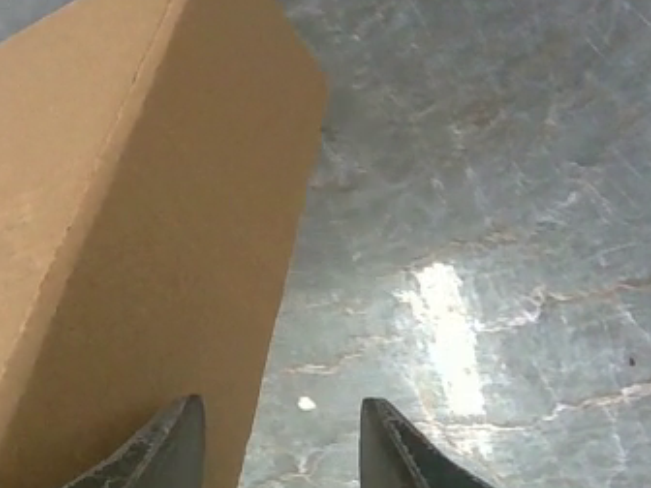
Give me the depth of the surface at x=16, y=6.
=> roughly 331 mm
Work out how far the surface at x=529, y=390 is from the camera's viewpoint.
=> roughly 276 mm
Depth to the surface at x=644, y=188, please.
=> roughly 244 mm
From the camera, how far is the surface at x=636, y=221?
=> roughly 247 mm
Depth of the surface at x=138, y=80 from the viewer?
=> roughly 167 mm
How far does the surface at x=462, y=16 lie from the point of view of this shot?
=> roughly 254 mm
